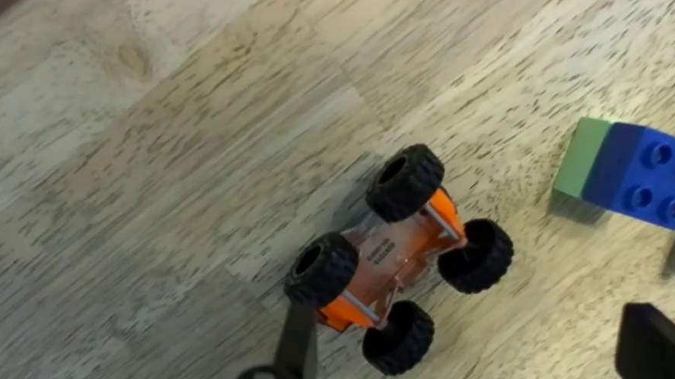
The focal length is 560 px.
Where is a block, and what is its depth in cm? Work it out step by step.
Position in the image: (650, 167)
Edge pixels: (632, 216), (662, 132)
Apparent size = √((662 - 632)² + (216 - 132)²) = 89 px
True size ≈ 3.1 cm
Distance from the camera = focal length · true size / apparent size = 560 · 3.1 / 89 = 19.5 cm
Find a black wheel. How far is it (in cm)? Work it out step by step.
Position in the image: (408, 178)
Edge pixels: (375, 212), (435, 155)
Apparent size = √((435 - 375)² + (212 - 155)²) = 83 px
True size ≈ 2.6 cm
Distance from the camera = focal length · true size / apparent size = 560 · 2.6 / 83 = 17.5 cm
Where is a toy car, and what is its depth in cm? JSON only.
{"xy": [357, 266], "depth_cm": 18.2}
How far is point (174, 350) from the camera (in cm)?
22.4
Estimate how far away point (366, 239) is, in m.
0.20
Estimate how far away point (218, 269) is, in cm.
21.7
